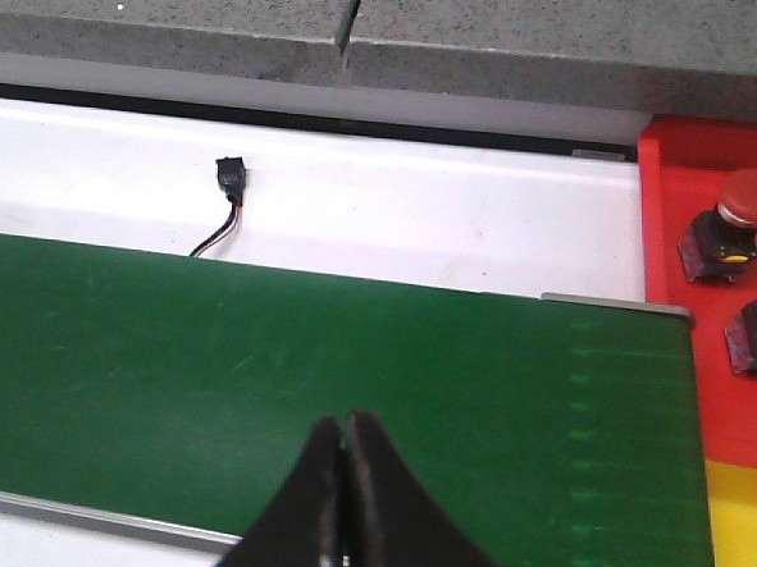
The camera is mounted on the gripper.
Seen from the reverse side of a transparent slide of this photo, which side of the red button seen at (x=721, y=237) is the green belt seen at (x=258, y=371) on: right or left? right
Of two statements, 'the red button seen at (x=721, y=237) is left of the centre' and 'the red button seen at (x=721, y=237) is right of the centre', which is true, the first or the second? the second
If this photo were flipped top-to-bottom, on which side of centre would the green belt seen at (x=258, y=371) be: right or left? left
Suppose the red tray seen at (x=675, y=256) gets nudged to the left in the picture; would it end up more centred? yes
